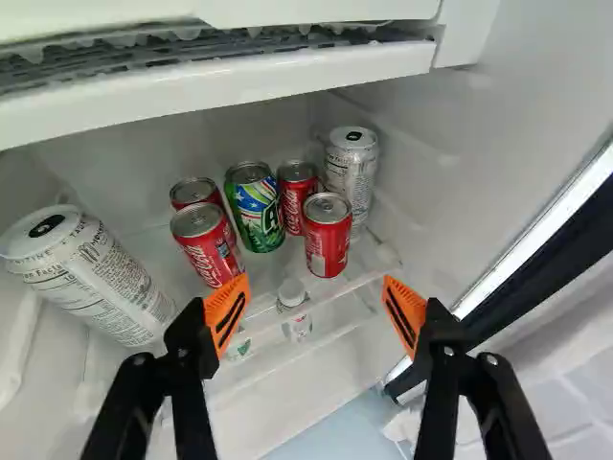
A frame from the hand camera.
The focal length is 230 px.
[request] ok so the white ledge at (x=221, y=88) and the green can at (x=254, y=211), which one is further away from the camera in this shot
Format: JSON
[reply] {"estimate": "green can"}
[request] teleop here, will the green can at (x=254, y=211) fit between the pads at 8 cm open? Format: JSON
[reply] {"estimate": true}
[request] What would a ruler say the green can at (x=254, y=211) is, lengthwise? (in centimetres) A rough figure will do. Format: JSON
[reply] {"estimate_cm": 12}
[request] So how far away from us is the tall white can at (x=351, y=176) in this picture? (in centimetres) A rough figure will do. Format: JSON
[reply] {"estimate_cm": 26}
